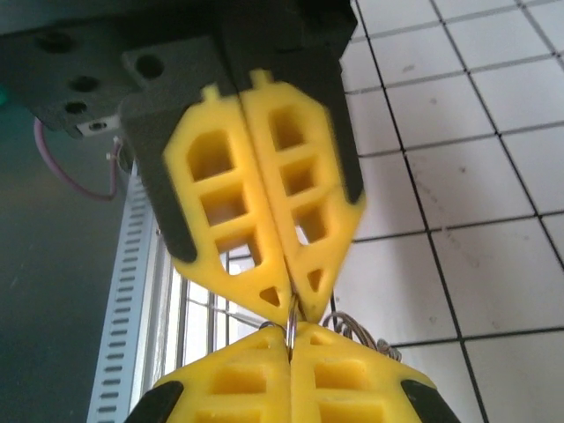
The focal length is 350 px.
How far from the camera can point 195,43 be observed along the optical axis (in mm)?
79

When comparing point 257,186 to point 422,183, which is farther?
point 422,183

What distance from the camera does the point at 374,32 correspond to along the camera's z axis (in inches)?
18.92

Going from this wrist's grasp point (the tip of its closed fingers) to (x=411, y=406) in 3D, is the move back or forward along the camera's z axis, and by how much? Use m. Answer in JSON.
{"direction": "back", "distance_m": 0.038}

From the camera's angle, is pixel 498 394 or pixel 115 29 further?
pixel 498 394

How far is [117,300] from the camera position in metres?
0.358

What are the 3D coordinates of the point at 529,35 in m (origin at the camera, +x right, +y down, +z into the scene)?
(0.306, -0.222, 0.426)

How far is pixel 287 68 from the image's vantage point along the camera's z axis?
0.270 ft

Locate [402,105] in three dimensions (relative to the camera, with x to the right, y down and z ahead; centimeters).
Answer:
(14.3, -13.0, 41.1)

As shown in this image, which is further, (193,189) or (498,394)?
(498,394)

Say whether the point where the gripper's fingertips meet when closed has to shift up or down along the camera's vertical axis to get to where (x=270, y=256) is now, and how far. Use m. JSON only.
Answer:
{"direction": "up", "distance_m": 0.024}

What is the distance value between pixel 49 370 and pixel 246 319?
0.200 meters

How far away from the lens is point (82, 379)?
325 millimetres

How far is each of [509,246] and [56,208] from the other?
503mm

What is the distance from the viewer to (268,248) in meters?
0.085

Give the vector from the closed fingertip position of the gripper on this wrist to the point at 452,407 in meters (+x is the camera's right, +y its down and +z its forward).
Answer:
(0.129, 0.113, 0.171)

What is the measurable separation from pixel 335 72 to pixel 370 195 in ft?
0.945

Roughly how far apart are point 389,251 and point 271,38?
11.07 inches

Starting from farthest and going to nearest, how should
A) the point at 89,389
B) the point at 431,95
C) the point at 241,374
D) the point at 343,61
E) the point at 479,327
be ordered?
the point at 343,61
the point at 431,95
the point at 89,389
the point at 479,327
the point at 241,374

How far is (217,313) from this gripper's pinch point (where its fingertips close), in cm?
25.4

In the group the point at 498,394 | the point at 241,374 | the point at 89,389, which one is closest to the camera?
the point at 241,374

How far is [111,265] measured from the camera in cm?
37.9

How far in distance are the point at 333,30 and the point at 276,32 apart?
0.036m

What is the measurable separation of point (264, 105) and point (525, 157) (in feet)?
1.215

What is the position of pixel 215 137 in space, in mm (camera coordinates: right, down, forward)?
(-16, -18, 82)

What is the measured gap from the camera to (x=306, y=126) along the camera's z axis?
87mm

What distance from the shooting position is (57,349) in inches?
13.51
